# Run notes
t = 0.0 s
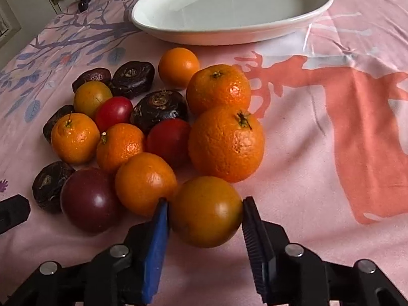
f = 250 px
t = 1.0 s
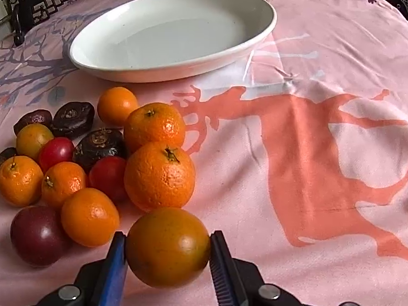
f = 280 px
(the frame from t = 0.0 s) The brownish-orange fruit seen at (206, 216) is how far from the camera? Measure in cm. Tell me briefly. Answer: Maybe 10.3 cm.
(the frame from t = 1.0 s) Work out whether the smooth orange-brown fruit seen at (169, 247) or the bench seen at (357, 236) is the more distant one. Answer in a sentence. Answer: I think the bench.
